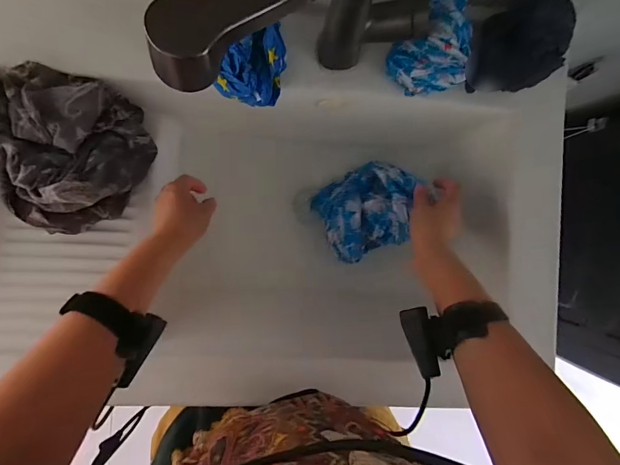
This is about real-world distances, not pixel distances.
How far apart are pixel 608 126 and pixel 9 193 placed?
109.0cm

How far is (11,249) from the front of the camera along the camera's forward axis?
0.457 meters

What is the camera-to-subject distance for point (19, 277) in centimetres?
46.9

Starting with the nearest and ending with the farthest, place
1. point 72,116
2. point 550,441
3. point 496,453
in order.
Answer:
point 550,441 < point 496,453 < point 72,116

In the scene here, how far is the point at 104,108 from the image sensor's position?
41.1 cm

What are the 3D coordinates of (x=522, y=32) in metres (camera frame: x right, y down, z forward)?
(0.243, -0.229, 0.400)

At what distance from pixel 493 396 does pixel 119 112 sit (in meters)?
0.499

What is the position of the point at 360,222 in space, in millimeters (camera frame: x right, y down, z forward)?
(74, -17, 528)

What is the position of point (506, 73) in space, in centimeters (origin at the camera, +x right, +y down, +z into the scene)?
(24.2, -19.7, 43.7)

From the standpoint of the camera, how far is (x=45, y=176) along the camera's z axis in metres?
0.400

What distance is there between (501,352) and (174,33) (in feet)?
1.168

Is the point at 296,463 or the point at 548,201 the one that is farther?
the point at 548,201

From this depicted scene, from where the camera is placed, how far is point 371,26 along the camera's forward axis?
14.01 inches

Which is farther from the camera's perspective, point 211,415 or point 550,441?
point 211,415

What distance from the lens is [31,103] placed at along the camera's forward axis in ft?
1.250

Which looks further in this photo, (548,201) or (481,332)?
(548,201)

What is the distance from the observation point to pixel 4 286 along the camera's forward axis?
1.488ft

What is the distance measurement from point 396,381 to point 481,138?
0.401m

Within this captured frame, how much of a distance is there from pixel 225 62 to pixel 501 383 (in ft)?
1.303

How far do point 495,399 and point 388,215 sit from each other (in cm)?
25.5

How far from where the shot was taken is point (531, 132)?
1.496ft

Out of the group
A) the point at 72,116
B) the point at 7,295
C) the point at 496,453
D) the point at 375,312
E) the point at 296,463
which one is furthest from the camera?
the point at 375,312

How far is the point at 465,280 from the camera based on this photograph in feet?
1.312
